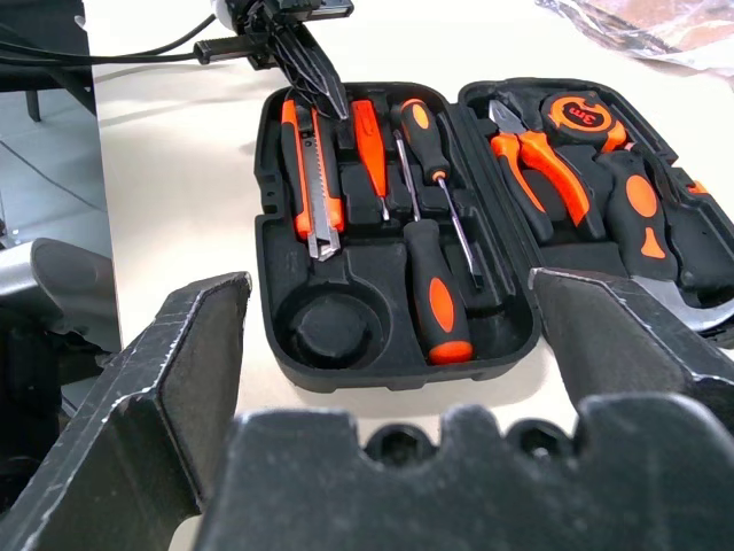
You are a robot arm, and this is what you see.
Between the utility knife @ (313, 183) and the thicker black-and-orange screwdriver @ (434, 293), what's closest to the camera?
The thicker black-and-orange screwdriver

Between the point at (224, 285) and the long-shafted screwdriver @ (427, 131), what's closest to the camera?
The point at (224, 285)

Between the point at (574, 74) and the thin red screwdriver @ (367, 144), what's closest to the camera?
The thin red screwdriver @ (367, 144)

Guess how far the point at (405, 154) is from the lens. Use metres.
Around 0.310m

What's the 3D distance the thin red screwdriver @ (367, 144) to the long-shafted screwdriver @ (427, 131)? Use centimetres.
Around 4.5cm

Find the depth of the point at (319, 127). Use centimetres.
Around 30.5cm

